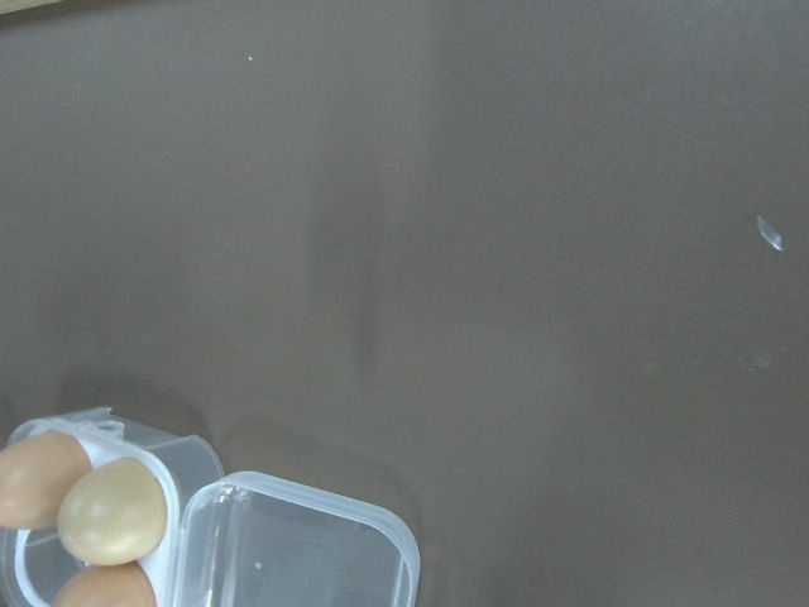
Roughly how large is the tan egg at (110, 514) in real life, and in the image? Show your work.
Physical size: about 4.0 cm
Endpoints: (90, 473), (133, 559)
Apparent size = sqrt((133 - 90)^2 + (559 - 473)^2) = 96 px
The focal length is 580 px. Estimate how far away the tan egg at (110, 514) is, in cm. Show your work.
Depth = focal length * physical size / apparent size = 580 * 4.0 / 96 = 24.2 cm
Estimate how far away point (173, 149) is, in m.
0.28
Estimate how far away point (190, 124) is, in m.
0.28
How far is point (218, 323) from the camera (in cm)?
27.7
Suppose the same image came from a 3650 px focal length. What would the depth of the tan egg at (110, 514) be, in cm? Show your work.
Depth = focal length * physical size / apparent size = 3650 * 4.0 / 96 = 152.1 cm
